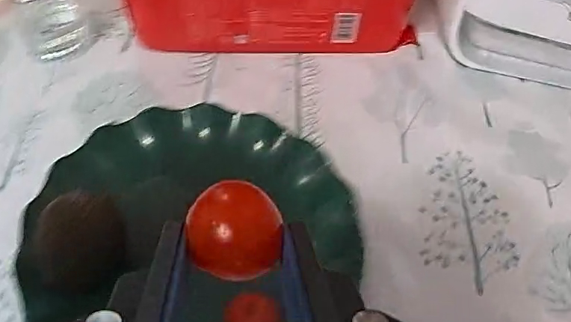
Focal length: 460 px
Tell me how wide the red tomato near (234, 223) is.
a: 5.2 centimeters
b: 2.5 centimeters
b
